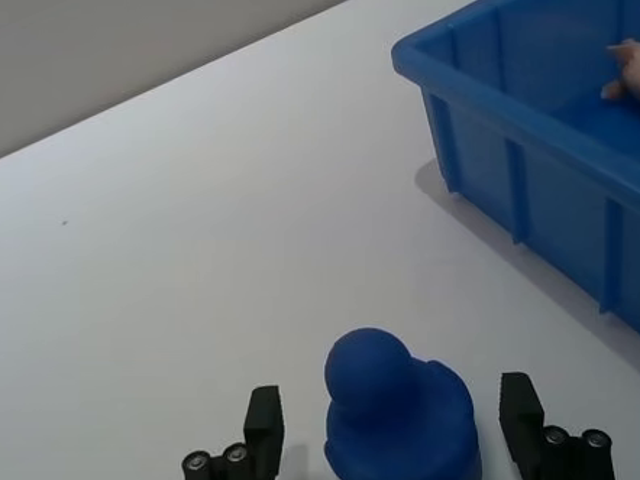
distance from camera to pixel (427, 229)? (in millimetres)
I'd say 242 mm.
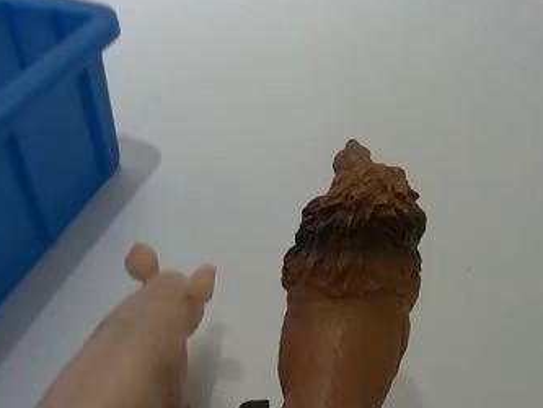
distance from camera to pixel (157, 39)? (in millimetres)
I'd say 399 mm.
